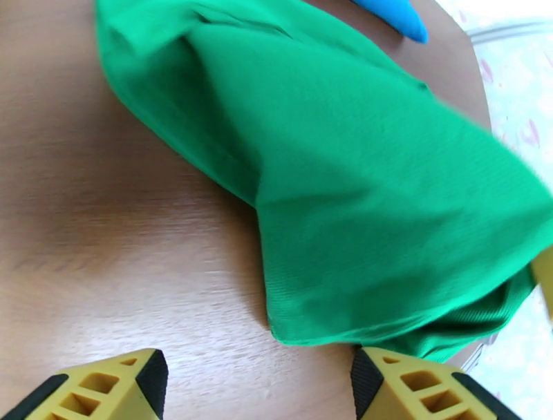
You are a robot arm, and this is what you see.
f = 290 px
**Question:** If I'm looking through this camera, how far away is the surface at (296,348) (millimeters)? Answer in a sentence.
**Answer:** Looking through the camera, the surface at (296,348) is about 193 mm away.

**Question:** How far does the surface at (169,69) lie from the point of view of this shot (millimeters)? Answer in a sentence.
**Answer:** From the lens, the surface at (169,69) is about 137 mm away.

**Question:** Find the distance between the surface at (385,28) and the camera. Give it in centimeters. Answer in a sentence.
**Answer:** In this image, the depth of the surface at (385,28) is roughly 23.8 cm.

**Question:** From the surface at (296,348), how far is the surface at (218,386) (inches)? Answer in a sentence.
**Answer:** A straight line from the surface at (296,348) to the surface at (218,386) would be 2.5 in long.

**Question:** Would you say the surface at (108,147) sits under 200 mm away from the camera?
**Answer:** yes

